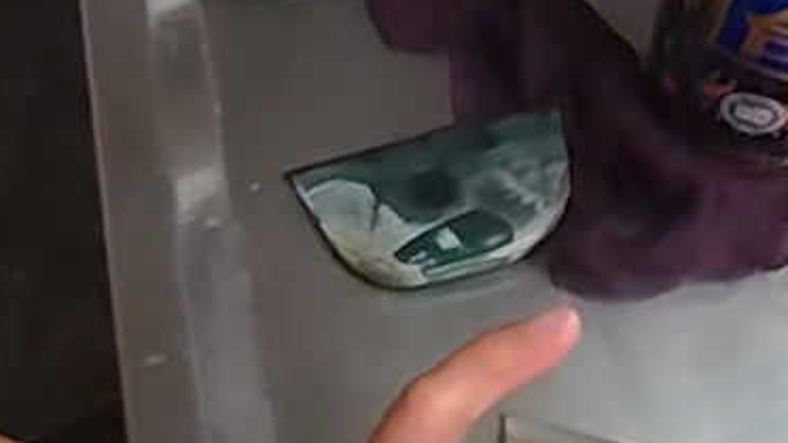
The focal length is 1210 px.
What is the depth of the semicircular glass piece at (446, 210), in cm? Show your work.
Opposite edges: (319, 234), (570, 162)
Actual size ≈ 8.8 cm
Size in the image = √((570 - 319)² + (234 - 162)²) = 261 px
Distance from the camera = focal length · actual size / size in the image = 1210 · 8.8 / 261 = 40.8 cm
